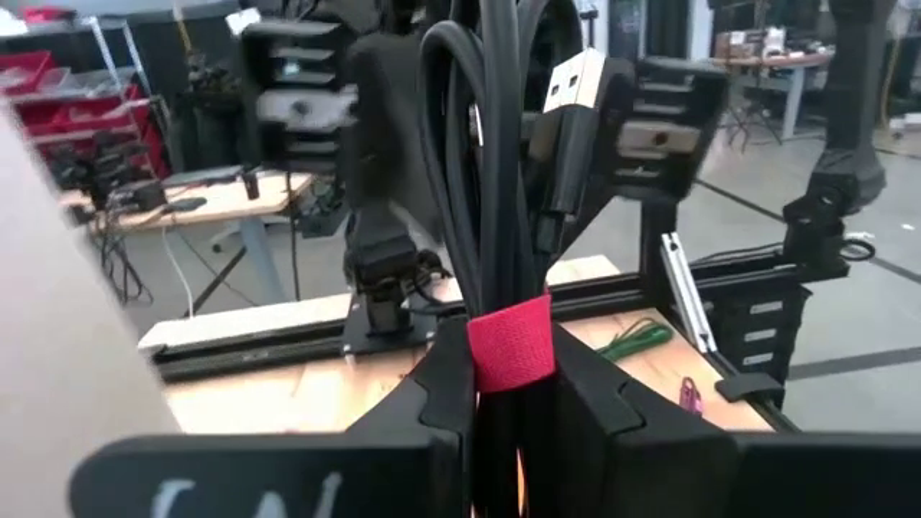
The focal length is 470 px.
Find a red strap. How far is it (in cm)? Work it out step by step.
Pixel: (507, 353)
Endpoints: (506, 307), (523, 386)
Size in the image = sqrt((523 - 506)^2 + (386 - 307)^2) = 81 px
True size: about 1.4 cm
Distance = focal length * true size / size in the image = 470 * 1.4 / 81 = 8.1 cm
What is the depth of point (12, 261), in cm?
11.4
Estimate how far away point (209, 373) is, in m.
0.609
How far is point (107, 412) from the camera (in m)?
0.139
